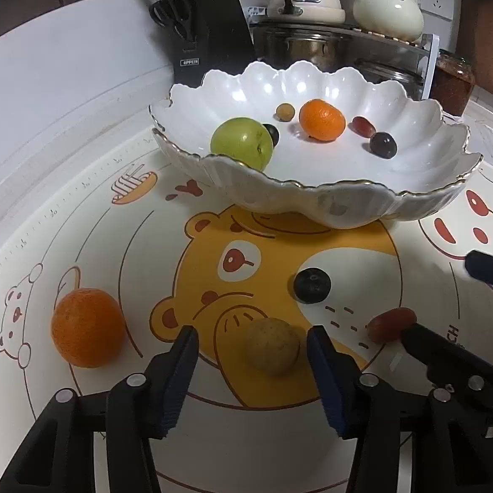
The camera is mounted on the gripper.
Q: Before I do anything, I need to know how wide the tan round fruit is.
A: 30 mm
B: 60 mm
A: A
